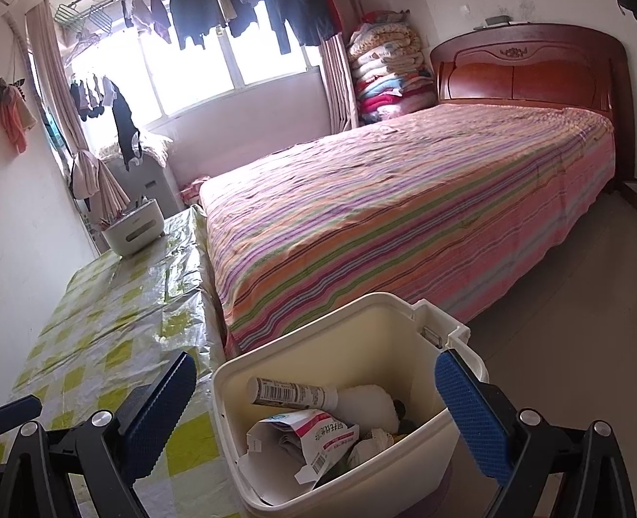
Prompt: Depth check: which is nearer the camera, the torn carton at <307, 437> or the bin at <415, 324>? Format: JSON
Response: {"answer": "torn carton"}

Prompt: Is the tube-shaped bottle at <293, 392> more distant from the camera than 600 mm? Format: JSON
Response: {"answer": false}

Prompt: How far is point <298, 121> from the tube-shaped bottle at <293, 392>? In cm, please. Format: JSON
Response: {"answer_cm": 301.2}

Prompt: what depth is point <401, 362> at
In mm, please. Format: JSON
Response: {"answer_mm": 330}

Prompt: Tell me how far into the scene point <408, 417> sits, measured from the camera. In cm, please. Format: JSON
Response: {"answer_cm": 32.6}

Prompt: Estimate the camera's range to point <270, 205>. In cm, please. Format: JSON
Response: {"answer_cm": 72.7}

